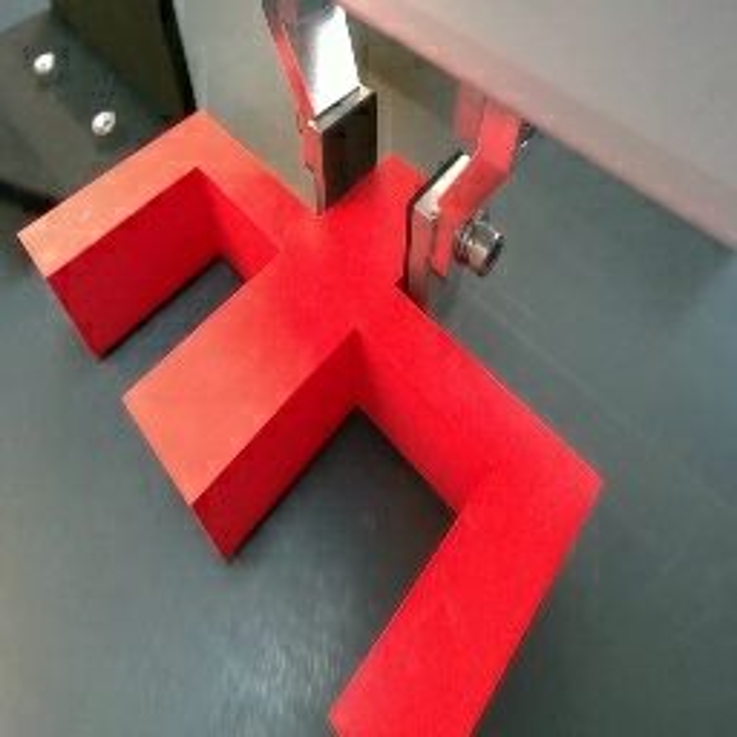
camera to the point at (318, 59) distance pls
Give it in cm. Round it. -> Close to 13 cm.
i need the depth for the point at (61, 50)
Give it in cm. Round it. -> Around 22 cm.
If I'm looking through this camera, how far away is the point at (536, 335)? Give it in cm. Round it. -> That's 16 cm.
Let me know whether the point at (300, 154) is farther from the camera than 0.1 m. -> yes
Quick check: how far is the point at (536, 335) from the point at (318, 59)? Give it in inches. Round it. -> The distance is about 4 in.
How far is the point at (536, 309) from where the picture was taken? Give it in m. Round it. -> About 0.17 m.
